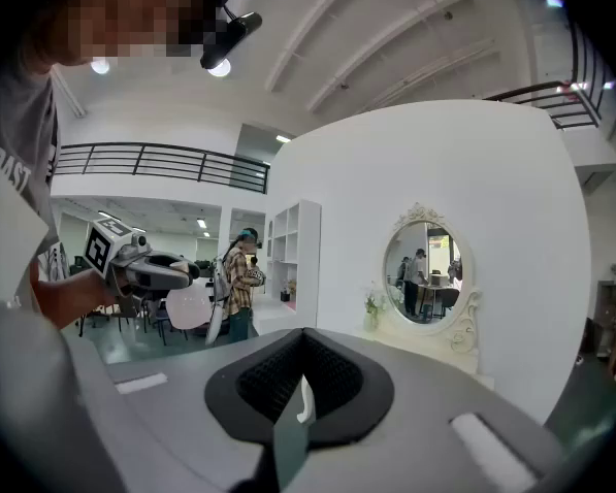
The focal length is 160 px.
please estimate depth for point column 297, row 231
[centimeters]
158.9 centimeters

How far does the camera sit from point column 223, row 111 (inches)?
130.1 inches

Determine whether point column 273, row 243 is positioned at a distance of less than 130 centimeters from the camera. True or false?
false

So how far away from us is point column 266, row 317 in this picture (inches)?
53.4 inches

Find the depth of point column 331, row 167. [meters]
1.538 meters

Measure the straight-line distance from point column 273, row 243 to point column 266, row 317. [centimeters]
101.2 centimeters

